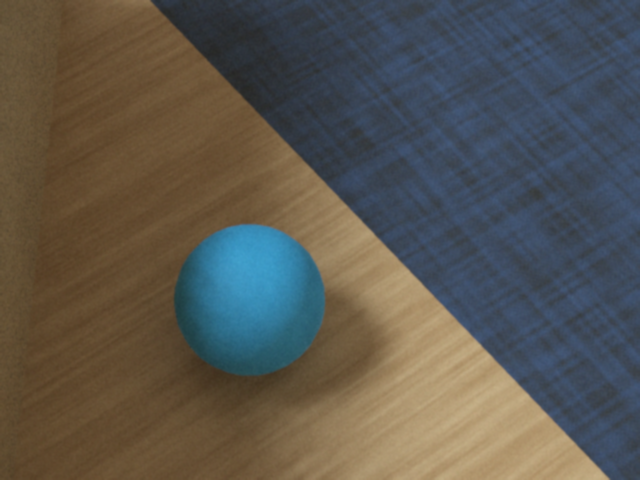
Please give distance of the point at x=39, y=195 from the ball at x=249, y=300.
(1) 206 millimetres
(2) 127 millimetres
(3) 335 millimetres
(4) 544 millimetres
(2) 127 millimetres
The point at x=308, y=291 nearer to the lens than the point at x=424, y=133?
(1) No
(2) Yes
(2) Yes
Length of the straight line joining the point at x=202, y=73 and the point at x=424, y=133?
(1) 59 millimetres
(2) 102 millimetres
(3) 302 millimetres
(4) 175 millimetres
(2) 102 millimetres
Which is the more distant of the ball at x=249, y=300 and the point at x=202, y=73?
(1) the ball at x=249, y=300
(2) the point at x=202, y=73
(2) the point at x=202, y=73
